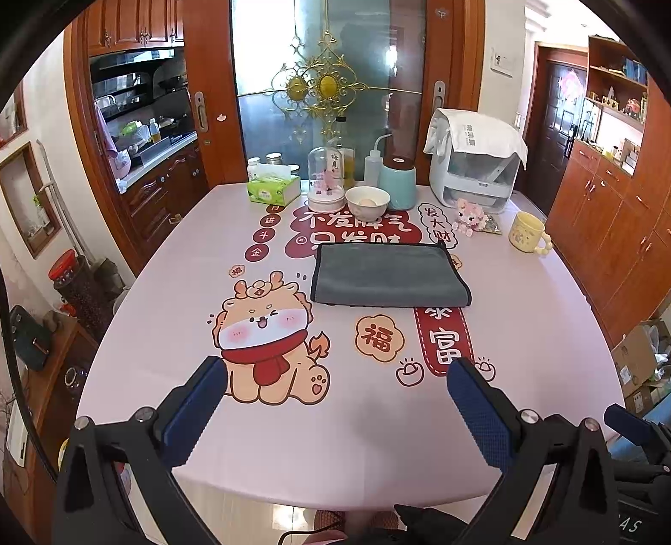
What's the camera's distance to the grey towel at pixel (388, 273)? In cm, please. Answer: 50.8 centimeters
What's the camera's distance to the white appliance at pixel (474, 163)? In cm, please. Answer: 62.7 centimeters
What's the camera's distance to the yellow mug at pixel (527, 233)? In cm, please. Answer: 54.9 centimeters
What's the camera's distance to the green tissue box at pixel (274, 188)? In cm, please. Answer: 69.3 centimeters
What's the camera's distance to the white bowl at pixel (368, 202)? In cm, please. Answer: 66.2 centimeters
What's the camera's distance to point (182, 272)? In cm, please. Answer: 53.5 centimeters
